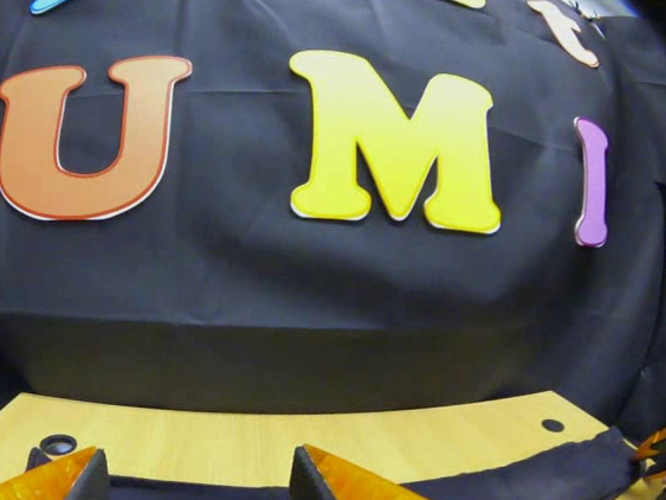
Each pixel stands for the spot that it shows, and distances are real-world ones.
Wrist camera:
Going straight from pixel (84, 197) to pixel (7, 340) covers 29.7 cm.
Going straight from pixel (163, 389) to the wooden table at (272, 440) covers 19.3 cm.
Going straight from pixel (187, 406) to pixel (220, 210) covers 35.5 cm.
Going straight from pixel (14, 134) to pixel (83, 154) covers 13.7 cm.
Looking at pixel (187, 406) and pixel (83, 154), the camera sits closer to pixel (83, 154).
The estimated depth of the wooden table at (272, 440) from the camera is 48.0 cm.
